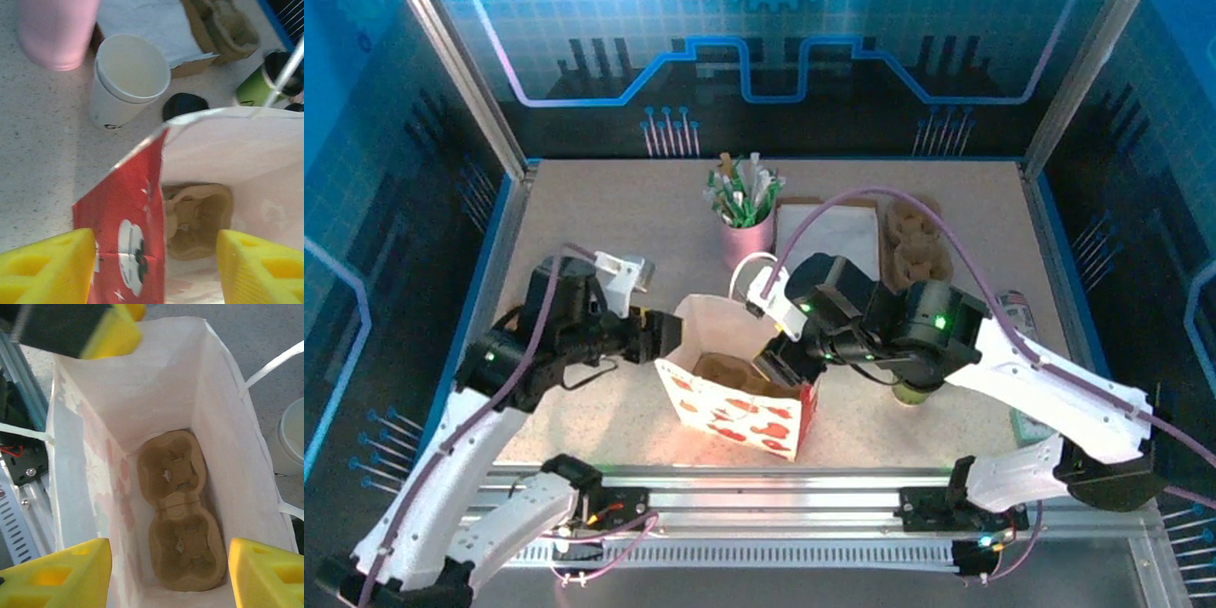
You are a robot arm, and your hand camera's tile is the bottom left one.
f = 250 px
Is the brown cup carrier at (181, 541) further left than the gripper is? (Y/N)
N
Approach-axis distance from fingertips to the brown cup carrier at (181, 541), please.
20.8 centimeters
